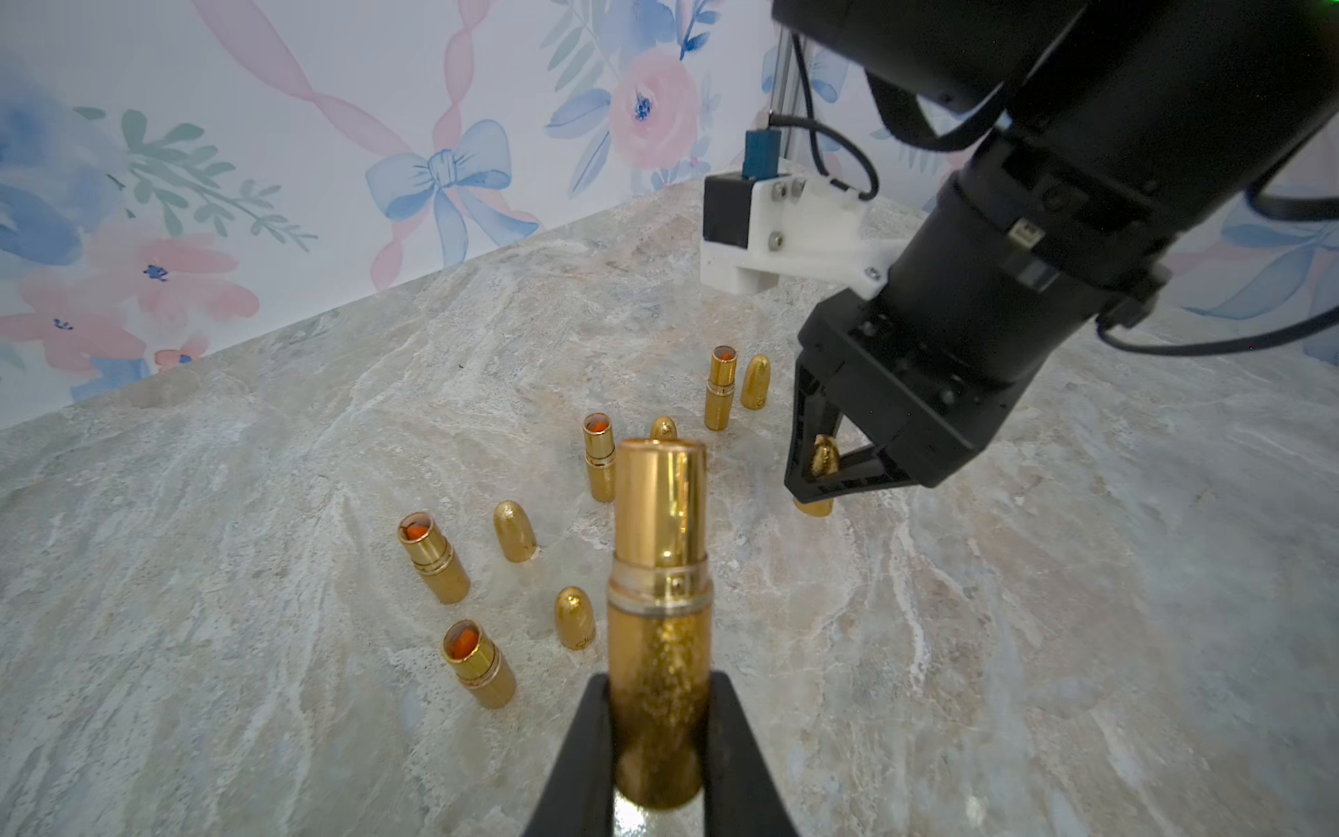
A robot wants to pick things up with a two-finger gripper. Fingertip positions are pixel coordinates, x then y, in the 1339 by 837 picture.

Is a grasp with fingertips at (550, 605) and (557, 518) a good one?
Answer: No

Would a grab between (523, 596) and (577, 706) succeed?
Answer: No

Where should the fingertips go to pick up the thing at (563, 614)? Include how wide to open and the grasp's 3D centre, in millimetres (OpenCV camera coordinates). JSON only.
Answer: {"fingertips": [[540, 633], [615, 624]], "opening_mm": 38, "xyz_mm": [-42, 98, 240]}

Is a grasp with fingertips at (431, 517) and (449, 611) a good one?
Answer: Yes

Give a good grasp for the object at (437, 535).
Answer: [[398, 589], [473, 536]]

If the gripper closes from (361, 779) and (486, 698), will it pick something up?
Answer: No

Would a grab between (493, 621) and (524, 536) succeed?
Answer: No

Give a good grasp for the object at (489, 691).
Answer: [[442, 711], [520, 635]]

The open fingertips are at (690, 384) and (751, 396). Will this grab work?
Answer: Yes

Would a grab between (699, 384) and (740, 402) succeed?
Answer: Yes

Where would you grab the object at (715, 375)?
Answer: [[693, 387], [747, 395]]

